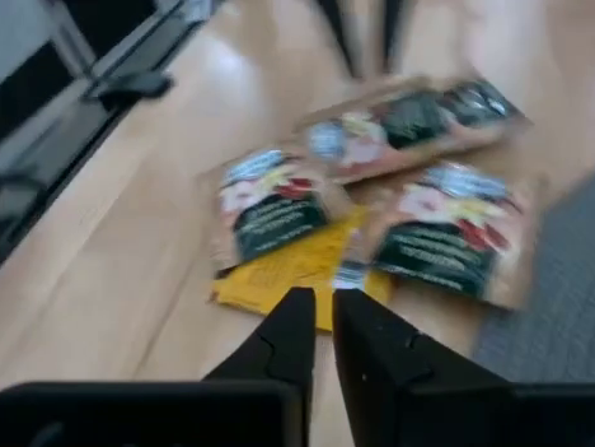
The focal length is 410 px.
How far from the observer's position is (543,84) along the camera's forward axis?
236 millimetres

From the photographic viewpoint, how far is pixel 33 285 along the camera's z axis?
7.85 inches

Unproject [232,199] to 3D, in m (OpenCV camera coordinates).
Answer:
(-0.034, -0.012, 0.209)

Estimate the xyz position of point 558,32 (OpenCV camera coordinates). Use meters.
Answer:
(0.168, -0.123, 0.270)

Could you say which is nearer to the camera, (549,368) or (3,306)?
(549,368)

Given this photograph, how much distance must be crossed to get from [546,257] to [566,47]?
0.167 metres

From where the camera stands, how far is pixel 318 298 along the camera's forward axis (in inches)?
6.39

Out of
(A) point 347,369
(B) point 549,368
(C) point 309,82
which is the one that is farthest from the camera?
(C) point 309,82

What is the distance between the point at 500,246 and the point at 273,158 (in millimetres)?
120

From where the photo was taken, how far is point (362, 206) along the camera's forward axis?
0.627 feet

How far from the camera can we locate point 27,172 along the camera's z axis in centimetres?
26.4

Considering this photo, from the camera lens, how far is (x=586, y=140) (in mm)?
201

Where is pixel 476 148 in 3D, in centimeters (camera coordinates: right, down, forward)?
(8.8, -3.7, 20.5)

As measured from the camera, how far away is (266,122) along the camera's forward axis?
0.850 feet

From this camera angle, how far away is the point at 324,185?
0.199 metres

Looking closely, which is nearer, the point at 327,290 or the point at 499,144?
the point at 327,290

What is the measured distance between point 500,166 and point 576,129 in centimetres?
4.9

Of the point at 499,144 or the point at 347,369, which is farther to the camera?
the point at 499,144

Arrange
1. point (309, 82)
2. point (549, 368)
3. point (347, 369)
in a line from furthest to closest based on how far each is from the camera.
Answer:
1. point (309, 82)
2. point (549, 368)
3. point (347, 369)

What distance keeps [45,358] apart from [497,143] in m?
0.233

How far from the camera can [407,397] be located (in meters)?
0.059

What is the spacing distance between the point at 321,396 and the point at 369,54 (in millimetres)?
240

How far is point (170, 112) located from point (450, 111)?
18.5cm
